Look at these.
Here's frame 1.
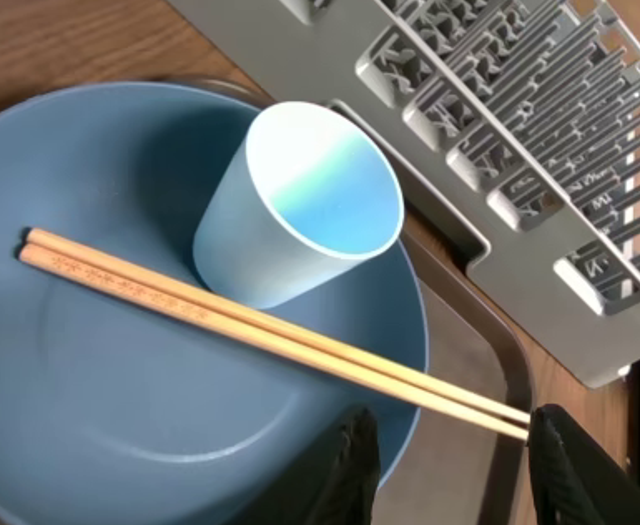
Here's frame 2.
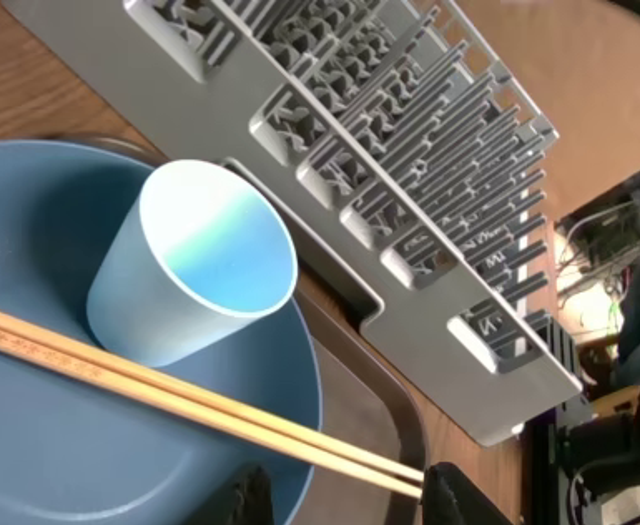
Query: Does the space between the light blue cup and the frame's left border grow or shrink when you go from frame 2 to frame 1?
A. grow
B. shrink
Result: A
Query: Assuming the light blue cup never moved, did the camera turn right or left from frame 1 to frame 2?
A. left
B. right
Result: B
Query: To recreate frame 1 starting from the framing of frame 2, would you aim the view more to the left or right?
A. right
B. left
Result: B
